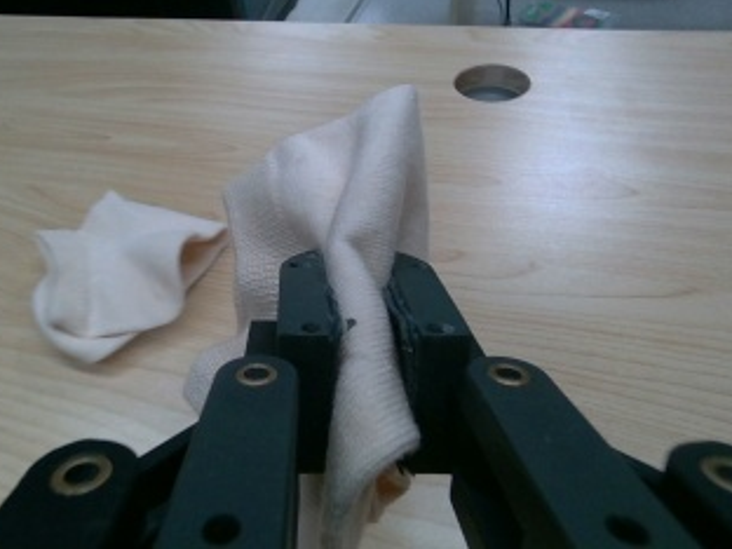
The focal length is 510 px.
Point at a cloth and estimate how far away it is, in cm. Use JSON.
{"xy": [127, 261], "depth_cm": 24.8}
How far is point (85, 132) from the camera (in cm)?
36.7
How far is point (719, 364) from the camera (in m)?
0.194
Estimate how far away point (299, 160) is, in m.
0.117
